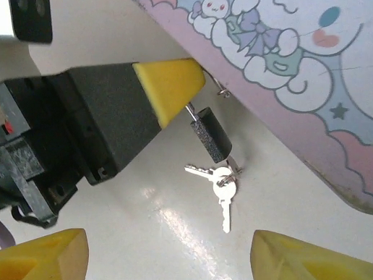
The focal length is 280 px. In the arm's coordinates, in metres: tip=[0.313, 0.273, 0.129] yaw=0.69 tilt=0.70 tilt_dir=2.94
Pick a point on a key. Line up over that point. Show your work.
Key: at (223, 184)
Going straight down, the gripper lands at: (247, 200)
Error right in the image ≈ -0.017 m
Error up in the image ≈ 0.011 m
Image right, in the arm's axes = (cos(yaw), sin(yaw)) = (cos(0.69), sin(0.69)) = (0.771, 0.637)
Image up, in the arm's axes = (-sin(yaw), cos(yaw)) = (-0.637, 0.771)
Move = error right × image right + error up × image up = -0.017 × (0.771, 0.637) + 0.011 × (-0.637, 0.771) = (-0.020, -0.002) m
Target = tip + move = (0.313, 0.273) + (-0.020, -0.002) = (0.293, 0.271) m
Length of the move = √((-0.020)² + (-0.002)²) = 0.02010 m
Lined up before the move (within 0.02 m)? 0.02010 ≥ 0.02, so no
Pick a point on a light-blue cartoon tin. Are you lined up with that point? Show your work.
Light-blue cartoon tin: at (297, 55)
Going straight down, the gripper lands at: (247, 200)
Error right in the image ≈ 0.038 m
Error up in the image ≈ 0.070 m
Image right, in the arm's axes = (cos(yaw), sin(yaw)) = (cos(0.69), sin(0.69)) = (0.771, 0.637)
Image up, in the arm's axes = (-sin(yaw), cos(yaw)) = (-0.637, 0.771)
Move = error right × image right + error up × image up = 0.038 × (0.771, 0.637) + 0.070 × (-0.637, 0.771) = (-0.015, 0.078) m
Target = tip + move = (0.313, 0.273) + (-0.015, 0.078) = (0.298, 0.351) m
Length of the move = √((-0.015)² + 0.078²) = 0.079 m
Lined up (within 0.02 m)? 0.079 ≥ 0.02, so no
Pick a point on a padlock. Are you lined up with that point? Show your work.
Padlock: at (211, 136)
Going straight down, the gripper lands at: (247, 200)
Error right in the image ≈ -0.013 m
Error up in the image ≈ 0.043 m
Image right, in the arm's axes = (cos(yaw), sin(yaw)) = (cos(0.69), sin(0.69)) = (0.771, 0.637)
Image up, in the arm's axes = (-sin(yaw), cos(yaw)) = (-0.637, 0.771)
Move = error right × image right + error up × image up = -0.013 × (0.771, 0.637) + 0.043 × (-0.637, 0.771) = (-0.037, 0.025) m
Target = tip + move = (0.313, 0.273) + (-0.037, 0.025) = (0.276, 0.298) m
Length of the move = √((-0.037)² + 0.025²) = 0.045 m
Lined up (within 0.02 m)? 0.045 ≥ 0.02, so no
